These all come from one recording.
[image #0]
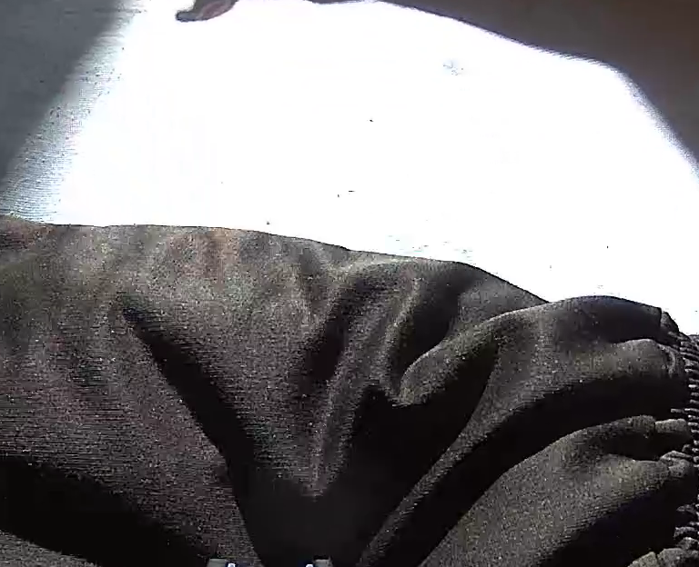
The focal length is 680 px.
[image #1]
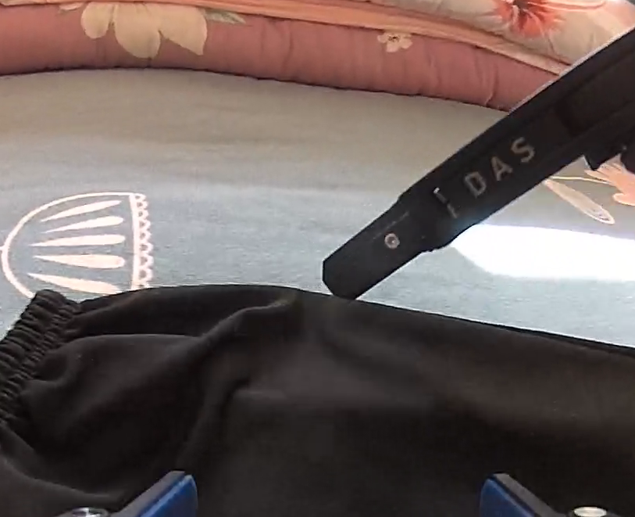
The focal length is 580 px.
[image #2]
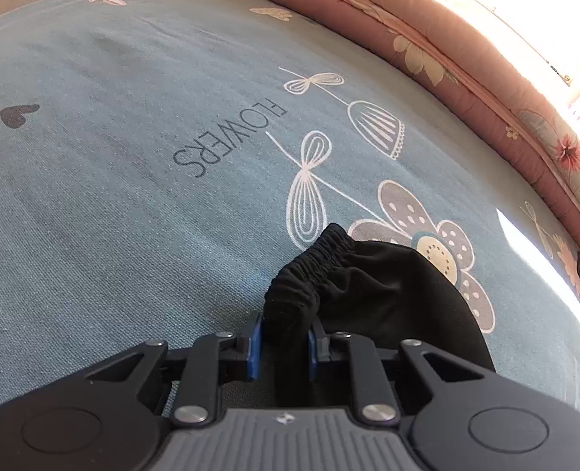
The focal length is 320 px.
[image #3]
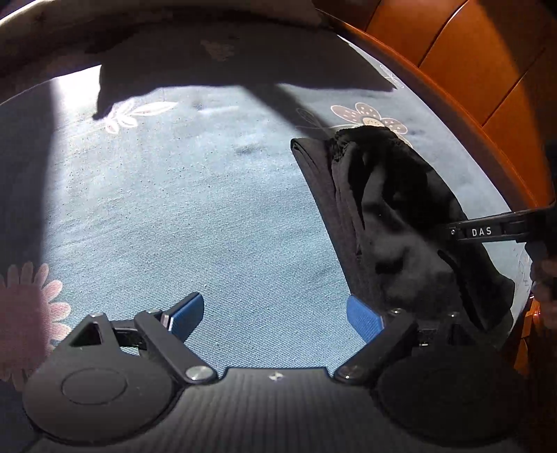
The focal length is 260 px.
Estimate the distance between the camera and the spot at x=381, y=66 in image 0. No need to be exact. 329 millimetres
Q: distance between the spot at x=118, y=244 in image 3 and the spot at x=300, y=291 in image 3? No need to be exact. 185 millimetres
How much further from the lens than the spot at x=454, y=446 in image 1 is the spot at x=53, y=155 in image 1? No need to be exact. 175 millimetres
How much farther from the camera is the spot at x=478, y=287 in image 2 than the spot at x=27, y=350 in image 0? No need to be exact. 95 millimetres
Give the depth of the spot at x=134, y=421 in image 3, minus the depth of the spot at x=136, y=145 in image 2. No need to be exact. -169 millimetres
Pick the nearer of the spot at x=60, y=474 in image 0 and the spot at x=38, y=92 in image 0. The spot at x=60, y=474 in image 0
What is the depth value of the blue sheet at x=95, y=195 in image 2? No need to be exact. 174 millimetres
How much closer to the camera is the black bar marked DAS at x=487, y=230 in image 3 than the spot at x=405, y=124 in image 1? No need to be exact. 347 millimetres
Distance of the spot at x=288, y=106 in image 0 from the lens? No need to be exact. 295 millimetres
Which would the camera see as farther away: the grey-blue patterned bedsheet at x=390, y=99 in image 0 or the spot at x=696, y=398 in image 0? The grey-blue patterned bedsheet at x=390, y=99 in image 0
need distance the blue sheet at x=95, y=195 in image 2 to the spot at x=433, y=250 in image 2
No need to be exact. 273 millimetres
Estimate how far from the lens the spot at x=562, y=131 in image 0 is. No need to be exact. 308 millimetres
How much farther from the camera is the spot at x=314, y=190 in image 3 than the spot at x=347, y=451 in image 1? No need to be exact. 115 millimetres
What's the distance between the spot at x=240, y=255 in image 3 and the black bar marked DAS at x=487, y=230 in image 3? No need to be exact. 233 millimetres
